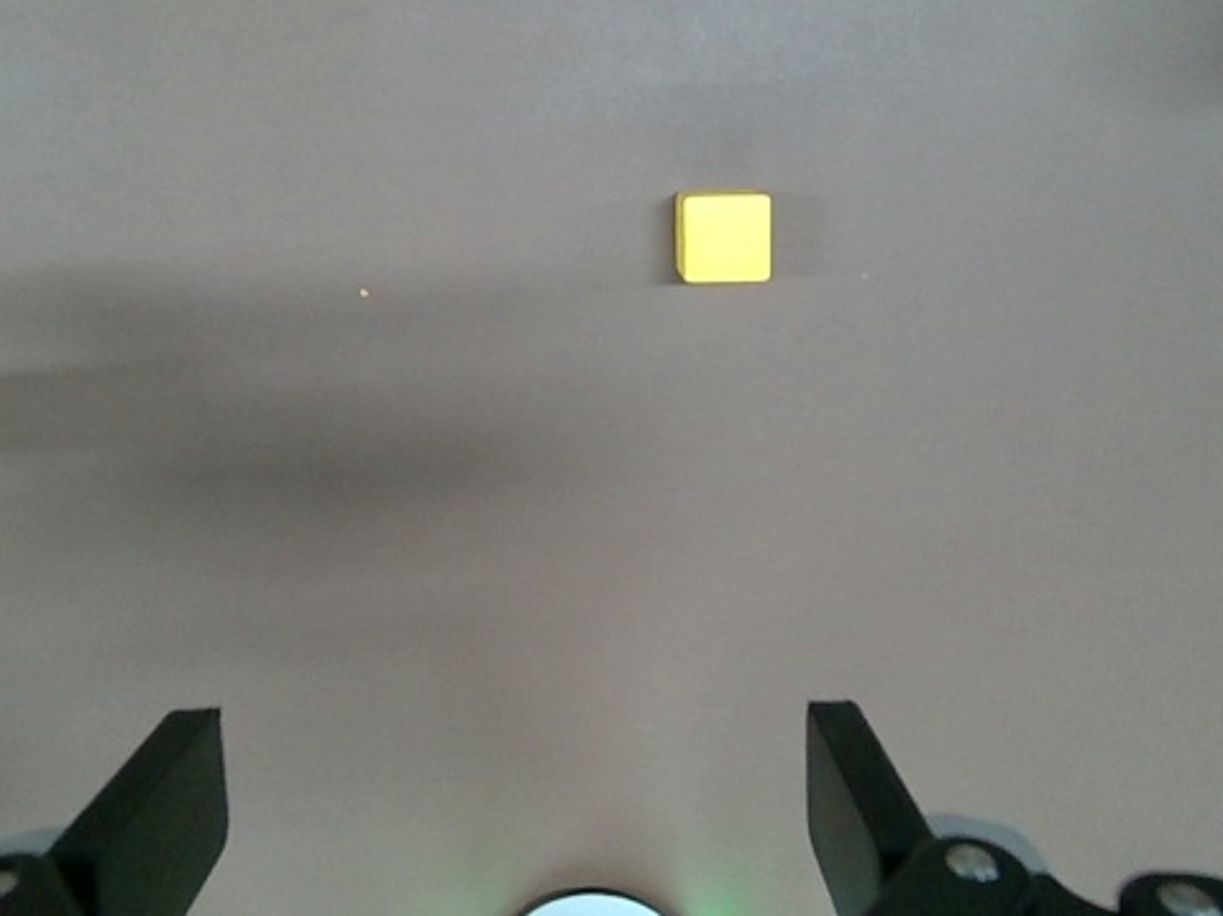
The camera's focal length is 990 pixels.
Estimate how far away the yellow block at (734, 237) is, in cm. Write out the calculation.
Physical span ≈ 5.4 cm
Endpoints: (676, 237), (771, 237)
Apparent span = 771 − 676 = 95 px
Distance from the camera = focal length × physical span / apparent span = 990 × 5.4 / 95 = 56.3 cm
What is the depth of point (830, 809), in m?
0.142
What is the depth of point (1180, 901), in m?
0.096
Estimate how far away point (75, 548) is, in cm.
66.7
